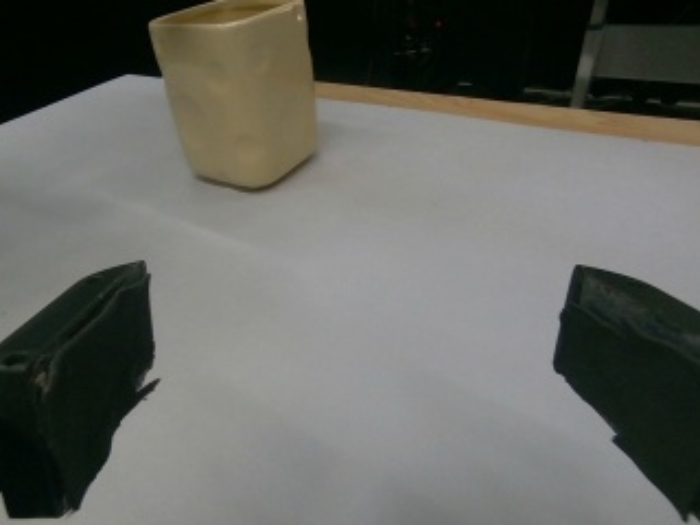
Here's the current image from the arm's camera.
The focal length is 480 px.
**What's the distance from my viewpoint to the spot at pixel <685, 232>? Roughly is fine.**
264 mm.

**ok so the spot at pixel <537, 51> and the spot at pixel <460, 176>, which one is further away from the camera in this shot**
The spot at pixel <537, 51>.

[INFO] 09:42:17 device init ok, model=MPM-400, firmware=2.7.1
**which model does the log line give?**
MPM-400

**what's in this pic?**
A cream-yellow cup-like container stands on a white table surface, with two dark gripper fingers in the foreground.

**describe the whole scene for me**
The view looks across a white work surface with a wooden strip along its far edge, and a pale yellow, squarish container sits toward the back left. Worn, dark gripper fingers come in from the left and right with nothing between them. The background is mostly dark, with a grey panel at the upper right.

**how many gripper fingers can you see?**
Two

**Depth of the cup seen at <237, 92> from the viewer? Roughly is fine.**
285 mm.

